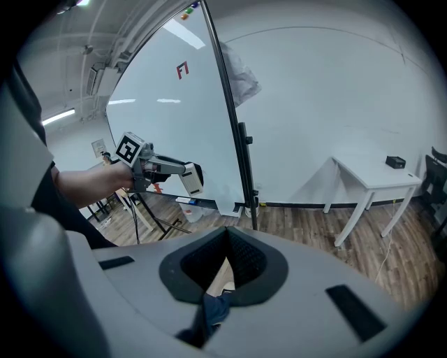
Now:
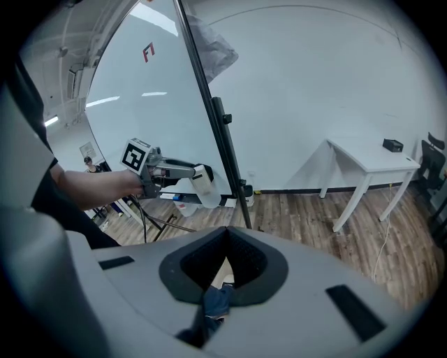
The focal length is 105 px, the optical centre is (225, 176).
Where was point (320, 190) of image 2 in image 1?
[324, 205]
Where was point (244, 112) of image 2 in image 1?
[259, 128]
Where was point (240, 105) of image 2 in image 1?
[252, 121]
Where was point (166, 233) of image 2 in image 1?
[170, 236]
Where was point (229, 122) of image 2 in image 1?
[250, 143]
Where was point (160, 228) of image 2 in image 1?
[165, 231]
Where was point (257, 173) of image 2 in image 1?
[264, 185]
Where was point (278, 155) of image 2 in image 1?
[285, 170]
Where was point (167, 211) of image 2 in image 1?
[172, 215]
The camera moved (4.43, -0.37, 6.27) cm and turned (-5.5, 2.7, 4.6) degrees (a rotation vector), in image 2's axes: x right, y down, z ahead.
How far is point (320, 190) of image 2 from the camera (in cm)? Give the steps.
In image 1: (324, 205)
Lens distortion: too large to triangulate
Depth by eye ≈ 114.1 cm
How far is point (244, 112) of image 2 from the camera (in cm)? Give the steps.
In image 1: (259, 128)
Lens distortion: too large to triangulate
Depth by eye ≈ 96.9 cm
